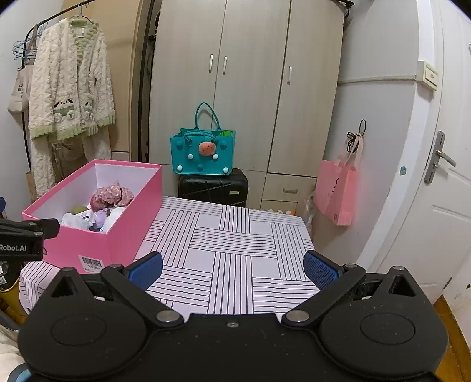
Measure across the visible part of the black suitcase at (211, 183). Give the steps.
Physical size ~ 35.5 cm
Edges: (178, 179), (248, 189)
Size in pixels = sqrt((248 - 178)**2 + (189 - 179)**2) = 71 px
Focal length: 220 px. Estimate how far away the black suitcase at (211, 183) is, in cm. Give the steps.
Distance from the camera = focal length * physical size / size in pixels = 220 * 35.5 / 71 = 110.0 cm
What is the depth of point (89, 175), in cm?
48.1
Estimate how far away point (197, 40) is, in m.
0.909
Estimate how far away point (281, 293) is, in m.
0.354
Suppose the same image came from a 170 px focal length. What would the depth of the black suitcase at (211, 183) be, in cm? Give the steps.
Distance from the camera = focal length * physical size / size in pixels = 170 * 35.5 / 71 = 85.0 cm
